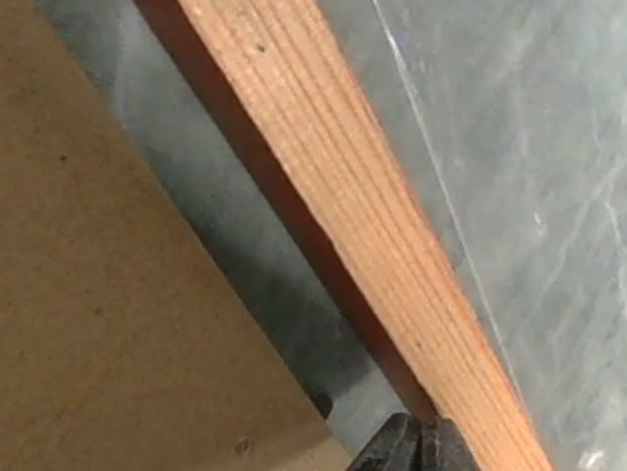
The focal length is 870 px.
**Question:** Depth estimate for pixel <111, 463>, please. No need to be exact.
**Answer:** 132 millimetres

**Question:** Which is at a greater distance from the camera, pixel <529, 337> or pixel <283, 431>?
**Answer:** Pixel <529, 337>

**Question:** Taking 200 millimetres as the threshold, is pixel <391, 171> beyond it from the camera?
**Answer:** Nope

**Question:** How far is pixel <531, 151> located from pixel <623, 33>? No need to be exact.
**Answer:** 30 millimetres

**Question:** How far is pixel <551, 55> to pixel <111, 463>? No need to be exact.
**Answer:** 102 millimetres

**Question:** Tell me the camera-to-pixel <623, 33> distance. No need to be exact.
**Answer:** 163 millimetres

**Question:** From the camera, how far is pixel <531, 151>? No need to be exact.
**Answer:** 162 millimetres

